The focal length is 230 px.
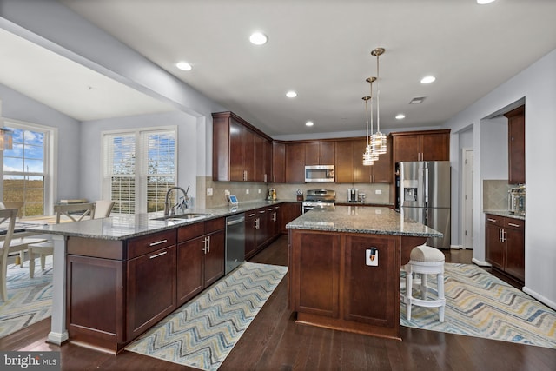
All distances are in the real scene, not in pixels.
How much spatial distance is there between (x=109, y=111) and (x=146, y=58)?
2595 mm

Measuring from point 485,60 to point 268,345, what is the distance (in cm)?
367

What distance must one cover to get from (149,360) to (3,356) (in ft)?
3.43

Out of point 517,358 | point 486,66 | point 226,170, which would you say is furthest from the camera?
point 226,170

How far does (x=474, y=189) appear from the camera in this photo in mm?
3980

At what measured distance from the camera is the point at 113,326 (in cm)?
174

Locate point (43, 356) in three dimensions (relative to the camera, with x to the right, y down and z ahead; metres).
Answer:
(-1.67, 1.22, 1.67)

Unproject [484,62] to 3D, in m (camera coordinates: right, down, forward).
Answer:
(2.37, -1.41, 2.69)

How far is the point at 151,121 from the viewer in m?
4.45

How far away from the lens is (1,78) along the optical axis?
3752 millimetres

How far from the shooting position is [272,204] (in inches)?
203

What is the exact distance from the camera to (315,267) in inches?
84.4

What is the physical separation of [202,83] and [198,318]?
2.88m

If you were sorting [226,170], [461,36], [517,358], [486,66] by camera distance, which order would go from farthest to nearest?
[226,170] → [486,66] → [461,36] → [517,358]

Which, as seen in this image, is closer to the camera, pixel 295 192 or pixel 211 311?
pixel 211 311

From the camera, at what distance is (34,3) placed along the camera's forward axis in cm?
167

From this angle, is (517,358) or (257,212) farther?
(257,212)

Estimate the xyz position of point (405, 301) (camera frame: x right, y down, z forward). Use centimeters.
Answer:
(124, 113, 228)

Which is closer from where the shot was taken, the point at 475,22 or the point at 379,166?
the point at 475,22

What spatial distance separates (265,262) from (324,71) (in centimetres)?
295

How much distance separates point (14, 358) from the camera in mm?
1649

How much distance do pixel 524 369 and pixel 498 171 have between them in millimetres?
3263

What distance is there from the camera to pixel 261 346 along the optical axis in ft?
5.99
